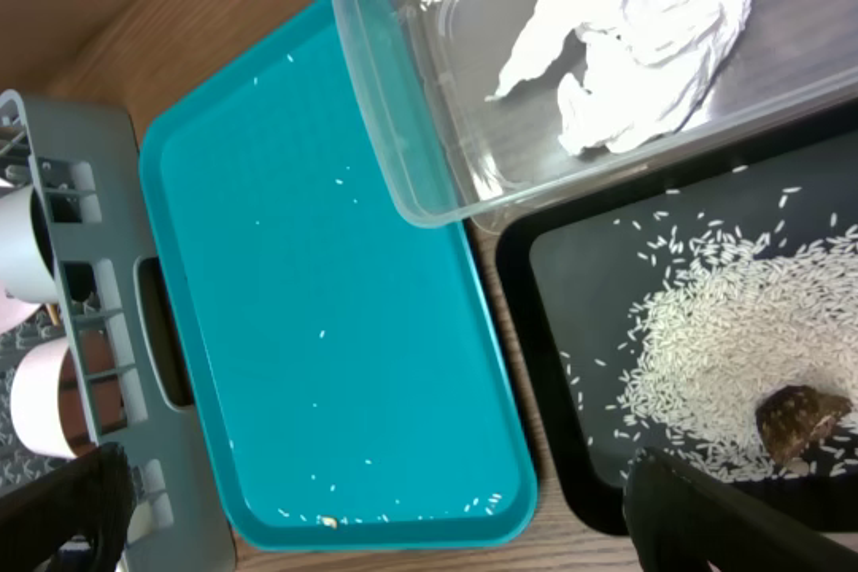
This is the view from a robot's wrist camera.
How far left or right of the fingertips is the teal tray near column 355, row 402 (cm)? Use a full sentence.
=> To line the gripper up with the teal tray near column 355, row 402, it needs to move 1.9 centimeters left.
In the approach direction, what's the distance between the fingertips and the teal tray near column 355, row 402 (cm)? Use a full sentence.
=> To be level with the teal tray near column 355, row 402, the gripper must still advance 26.3 centimeters.
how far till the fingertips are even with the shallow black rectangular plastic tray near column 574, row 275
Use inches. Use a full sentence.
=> For the fingertips to be even with the shallow black rectangular plastic tray near column 574, row 275, the arm must advance 8.8 inches.
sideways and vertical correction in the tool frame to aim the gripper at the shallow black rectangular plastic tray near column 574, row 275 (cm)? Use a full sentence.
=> To line the gripper up with the shallow black rectangular plastic tray near column 574, row 275 in its own frame, it should move 12.1 centimeters right and 5.8 centimeters down.
